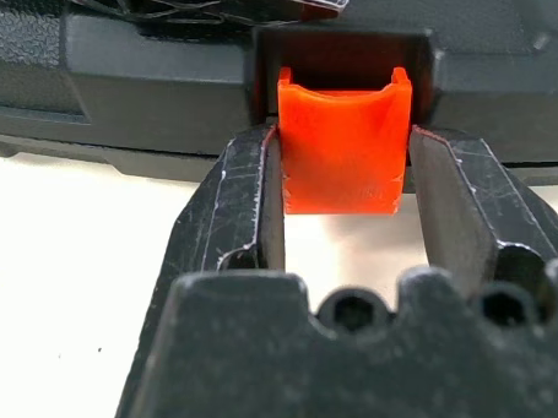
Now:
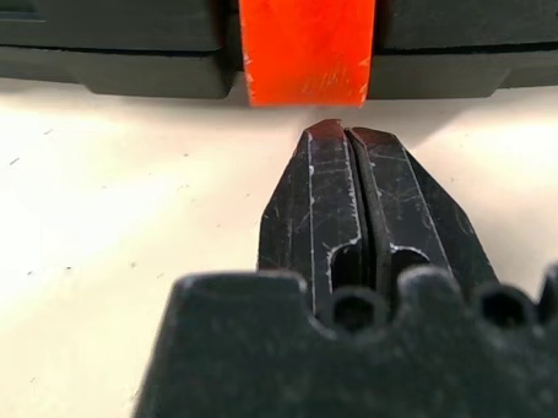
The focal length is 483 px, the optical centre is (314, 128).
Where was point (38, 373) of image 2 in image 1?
out of view
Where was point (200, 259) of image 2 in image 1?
hidden
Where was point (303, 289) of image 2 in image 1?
on the gripper
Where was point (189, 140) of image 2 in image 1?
hidden
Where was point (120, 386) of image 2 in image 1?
out of view
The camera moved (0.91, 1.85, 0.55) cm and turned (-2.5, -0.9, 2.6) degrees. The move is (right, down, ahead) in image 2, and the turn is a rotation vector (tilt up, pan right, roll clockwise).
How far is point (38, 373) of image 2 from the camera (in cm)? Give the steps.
In image 1: out of view, so can't triangulate
Depth by eye ≈ 10.5 cm
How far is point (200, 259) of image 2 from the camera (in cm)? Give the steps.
In image 1: hidden, so can't triangulate
Depth by eye ≈ 11.7 cm
